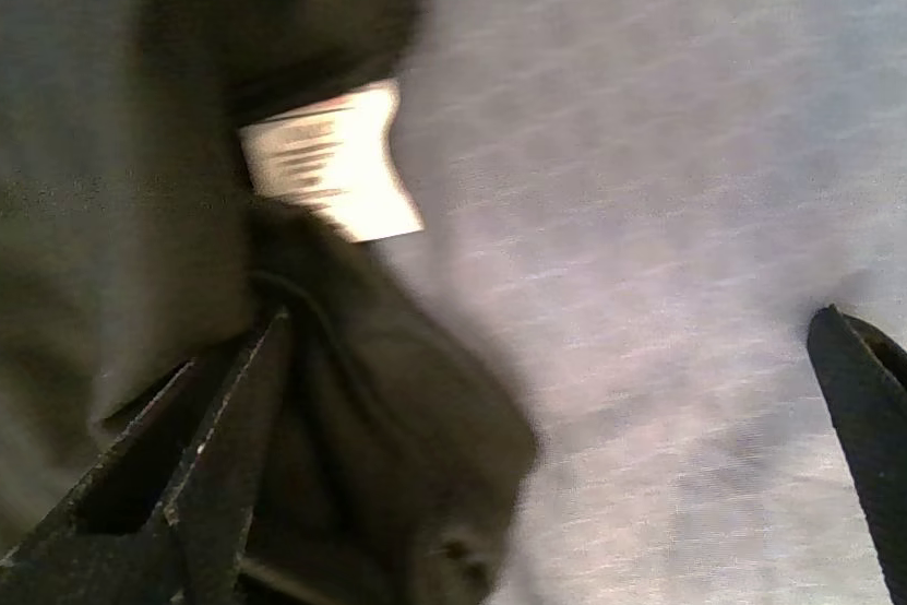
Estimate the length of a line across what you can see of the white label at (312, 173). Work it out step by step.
True size ≈ 2.4 cm
Endpoints: (254, 185), (391, 157)
Size in pixels = sqrt((391 - 254)^2 + (185 - 157)^2) = 140 px
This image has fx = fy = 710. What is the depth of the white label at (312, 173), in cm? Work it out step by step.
Distance from the camera = focal length * true size / size in pixels = 710 * 2.4 / 140 = 12.2 cm
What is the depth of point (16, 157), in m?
0.11
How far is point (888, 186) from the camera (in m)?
0.12
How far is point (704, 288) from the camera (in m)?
0.13
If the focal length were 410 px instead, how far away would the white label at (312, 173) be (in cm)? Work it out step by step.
Distance from the camera = focal length * true size / size in pixels = 410 * 2.4 / 140 = 7.0 cm
